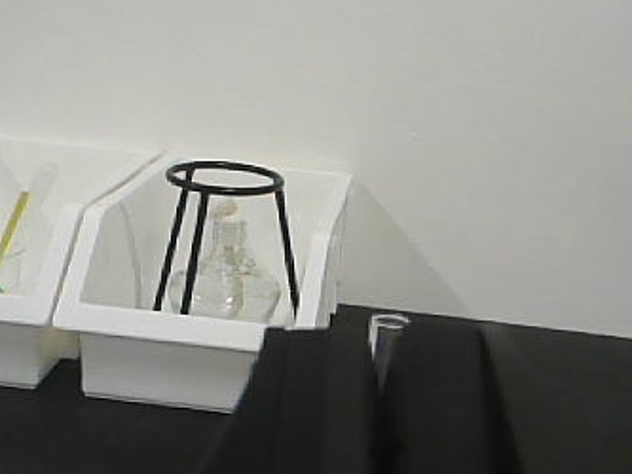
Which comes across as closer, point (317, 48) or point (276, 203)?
point (276, 203)

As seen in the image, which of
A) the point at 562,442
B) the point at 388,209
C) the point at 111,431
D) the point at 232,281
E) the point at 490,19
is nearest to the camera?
the point at 562,442

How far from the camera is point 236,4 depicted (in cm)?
74.6

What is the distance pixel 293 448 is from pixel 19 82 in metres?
0.746

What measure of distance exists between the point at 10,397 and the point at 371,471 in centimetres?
55.2

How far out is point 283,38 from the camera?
0.749m

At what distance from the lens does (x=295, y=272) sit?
70.1 centimetres

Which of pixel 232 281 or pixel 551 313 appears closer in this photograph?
pixel 232 281

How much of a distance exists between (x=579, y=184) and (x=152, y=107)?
1.164 ft

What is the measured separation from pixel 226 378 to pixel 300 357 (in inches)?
19.23

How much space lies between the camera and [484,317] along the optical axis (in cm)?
79.4

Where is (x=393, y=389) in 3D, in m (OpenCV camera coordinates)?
(0.008, 0.016, 0.102)

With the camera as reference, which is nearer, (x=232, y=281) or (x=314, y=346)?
(x=314, y=346)

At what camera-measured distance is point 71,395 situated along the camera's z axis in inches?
23.89

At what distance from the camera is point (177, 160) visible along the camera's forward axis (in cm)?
76.5

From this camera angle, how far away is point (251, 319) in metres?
0.661

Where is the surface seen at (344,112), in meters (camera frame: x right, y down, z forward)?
(0.023, -0.101, 0.760)

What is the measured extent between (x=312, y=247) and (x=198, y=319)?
0.081 m

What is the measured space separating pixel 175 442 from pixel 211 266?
0.127 m

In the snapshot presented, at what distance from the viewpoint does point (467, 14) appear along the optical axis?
0.728 meters

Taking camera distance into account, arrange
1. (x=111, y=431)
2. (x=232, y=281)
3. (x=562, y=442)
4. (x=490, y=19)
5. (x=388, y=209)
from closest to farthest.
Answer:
(x=562, y=442) < (x=111, y=431) < (x=232, y=281) < (x=490, y=19) < (x=388, y=209)

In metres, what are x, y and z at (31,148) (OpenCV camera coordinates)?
(-0.231, -0.073, 0.785)

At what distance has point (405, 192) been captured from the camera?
0.772 m
